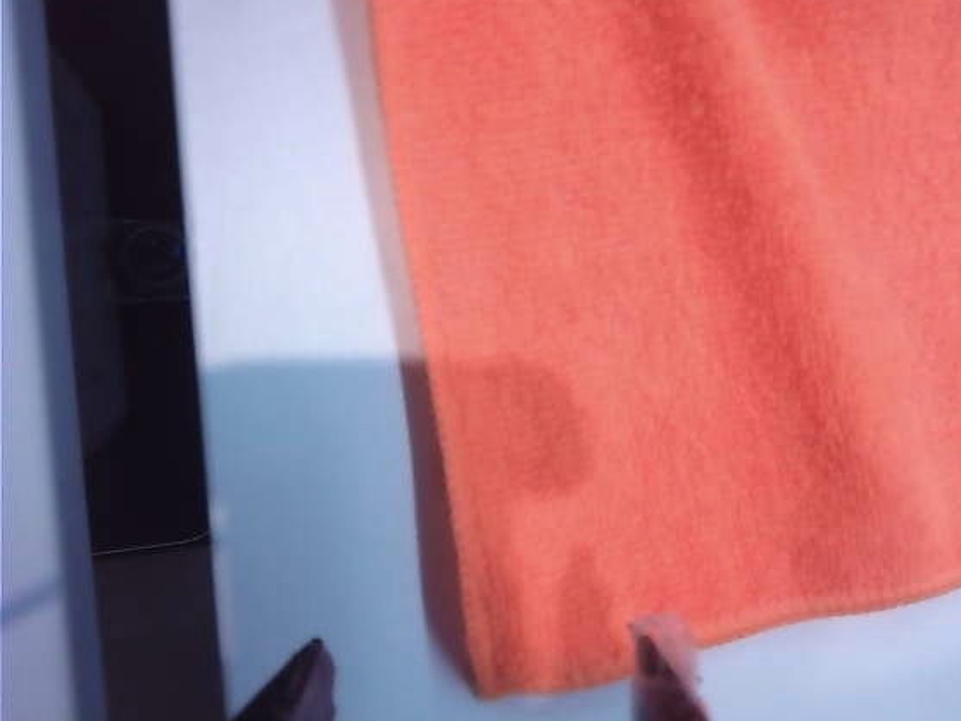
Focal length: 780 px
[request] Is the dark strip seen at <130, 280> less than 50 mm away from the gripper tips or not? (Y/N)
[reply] N
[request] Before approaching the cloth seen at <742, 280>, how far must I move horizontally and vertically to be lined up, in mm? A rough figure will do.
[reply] right: 46 mm, then up: 6 mm
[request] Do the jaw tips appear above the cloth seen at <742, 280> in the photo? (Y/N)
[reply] N
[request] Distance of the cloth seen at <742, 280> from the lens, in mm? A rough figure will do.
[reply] 168 mm
